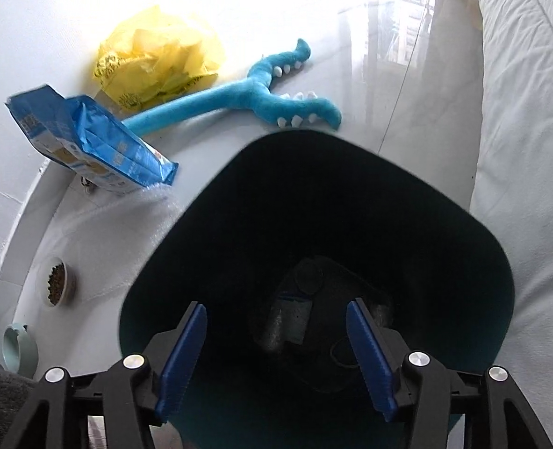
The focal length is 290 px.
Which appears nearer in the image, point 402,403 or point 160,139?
point 402,403

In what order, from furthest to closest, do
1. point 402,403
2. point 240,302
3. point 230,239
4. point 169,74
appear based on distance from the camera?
point 169,74 > point 240,302 > point 230,239 > point 402,403

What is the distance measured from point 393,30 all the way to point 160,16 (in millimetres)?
625

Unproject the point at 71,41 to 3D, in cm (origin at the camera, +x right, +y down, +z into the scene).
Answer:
(-51.5, -46.2, 47.0)

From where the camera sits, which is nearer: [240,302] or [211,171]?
[240,302]

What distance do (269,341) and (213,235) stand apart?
24.2 cm

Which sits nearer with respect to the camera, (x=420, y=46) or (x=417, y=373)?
(x=417, y=373)

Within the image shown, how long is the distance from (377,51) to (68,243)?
0.901 metres

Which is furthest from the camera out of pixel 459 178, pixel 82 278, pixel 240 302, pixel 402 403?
pixel 82 278

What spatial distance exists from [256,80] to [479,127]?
19.44 inches

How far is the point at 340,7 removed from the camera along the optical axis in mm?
700

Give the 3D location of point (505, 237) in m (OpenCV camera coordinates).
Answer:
(0.162, 0.008, 0.156)

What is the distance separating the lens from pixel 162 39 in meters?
0.535

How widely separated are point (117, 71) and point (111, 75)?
0.76 inches

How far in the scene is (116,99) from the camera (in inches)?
22.96

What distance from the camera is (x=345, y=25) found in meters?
0.657

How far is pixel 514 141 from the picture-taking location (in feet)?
0.541

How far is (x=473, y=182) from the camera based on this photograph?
0.441m

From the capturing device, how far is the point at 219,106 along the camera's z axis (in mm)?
572

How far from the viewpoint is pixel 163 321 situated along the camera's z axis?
0.210 metres

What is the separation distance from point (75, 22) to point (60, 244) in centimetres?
57.4

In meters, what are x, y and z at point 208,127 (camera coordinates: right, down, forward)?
(-0.148, -0.213, 0.594)

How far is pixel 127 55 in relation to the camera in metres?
0.557
